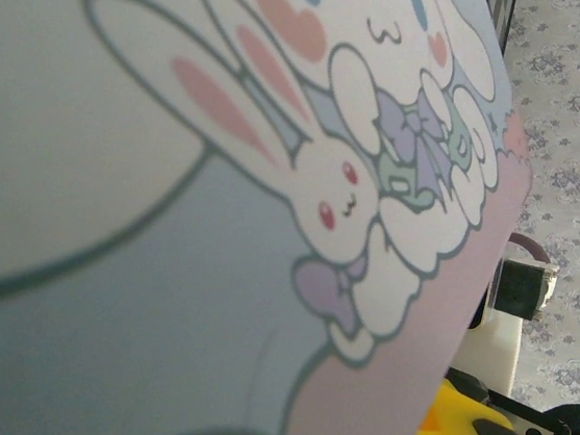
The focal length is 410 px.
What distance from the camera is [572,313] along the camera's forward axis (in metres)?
0.581

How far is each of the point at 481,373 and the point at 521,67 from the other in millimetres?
620

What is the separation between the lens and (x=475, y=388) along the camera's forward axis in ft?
0.483

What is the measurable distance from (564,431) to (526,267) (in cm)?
6.5

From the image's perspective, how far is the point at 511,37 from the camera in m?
0.643

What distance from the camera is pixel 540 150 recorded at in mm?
614

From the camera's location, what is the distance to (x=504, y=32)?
1.733ft

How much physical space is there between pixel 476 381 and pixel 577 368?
57.2cm

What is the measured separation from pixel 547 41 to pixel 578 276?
0.365 m

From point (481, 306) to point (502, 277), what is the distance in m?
0.016

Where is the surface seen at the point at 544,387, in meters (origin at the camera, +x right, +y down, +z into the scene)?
(0.385, 0.258, 0.593)

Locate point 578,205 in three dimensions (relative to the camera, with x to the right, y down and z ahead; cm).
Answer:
(43.0, -1.8, 58.5)

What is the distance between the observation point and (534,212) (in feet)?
2.016

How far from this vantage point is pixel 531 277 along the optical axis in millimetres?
169

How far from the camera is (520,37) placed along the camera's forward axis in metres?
0.637

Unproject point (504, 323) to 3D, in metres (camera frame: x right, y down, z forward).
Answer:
(0.095, 0.047, 0.175)

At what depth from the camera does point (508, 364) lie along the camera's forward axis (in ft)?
0.568

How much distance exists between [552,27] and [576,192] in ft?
0.849
